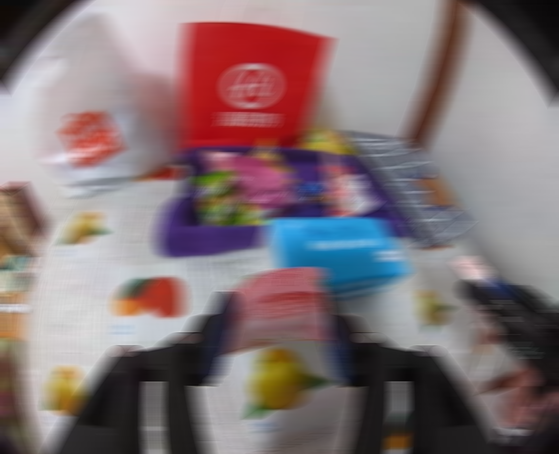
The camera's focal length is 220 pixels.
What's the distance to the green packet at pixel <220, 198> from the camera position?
Maybe 26 cm.
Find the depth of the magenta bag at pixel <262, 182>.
About 25 cm.
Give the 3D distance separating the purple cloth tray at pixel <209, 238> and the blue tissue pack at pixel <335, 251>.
My estimate is 14 cm.
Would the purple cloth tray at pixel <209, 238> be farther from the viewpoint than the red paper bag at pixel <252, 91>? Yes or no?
No
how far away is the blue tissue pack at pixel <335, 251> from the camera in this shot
The camera is 21 cm from the blue tissue pack at pixel <335, 251>.
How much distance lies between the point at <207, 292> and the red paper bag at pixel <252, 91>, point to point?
About 31 cm apart.
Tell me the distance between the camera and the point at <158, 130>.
Somewhere near 29 cm.
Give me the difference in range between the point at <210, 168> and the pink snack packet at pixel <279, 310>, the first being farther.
24 cm more distance.
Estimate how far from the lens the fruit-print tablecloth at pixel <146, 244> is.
It's 24 cm away.
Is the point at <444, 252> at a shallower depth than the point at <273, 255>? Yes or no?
No
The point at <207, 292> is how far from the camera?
About 22 cm.
